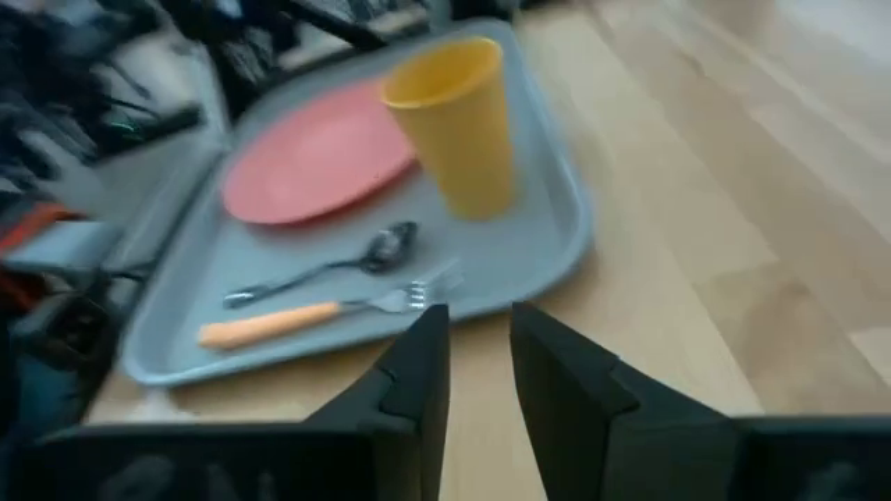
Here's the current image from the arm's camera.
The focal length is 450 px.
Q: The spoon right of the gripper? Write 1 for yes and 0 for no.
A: 0
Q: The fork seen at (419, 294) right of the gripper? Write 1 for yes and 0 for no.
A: 0
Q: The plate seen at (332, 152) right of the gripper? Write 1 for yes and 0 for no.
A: 0
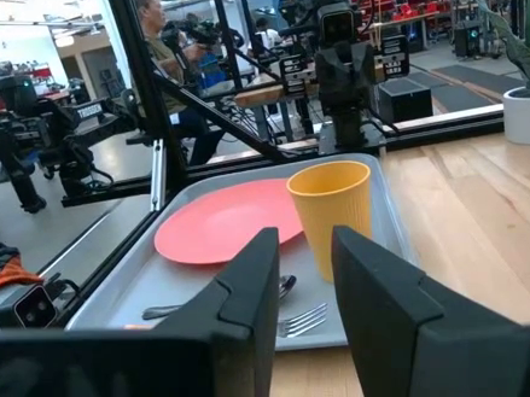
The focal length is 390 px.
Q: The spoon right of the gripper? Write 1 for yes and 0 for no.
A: 0
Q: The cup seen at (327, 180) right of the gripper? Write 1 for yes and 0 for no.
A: 1
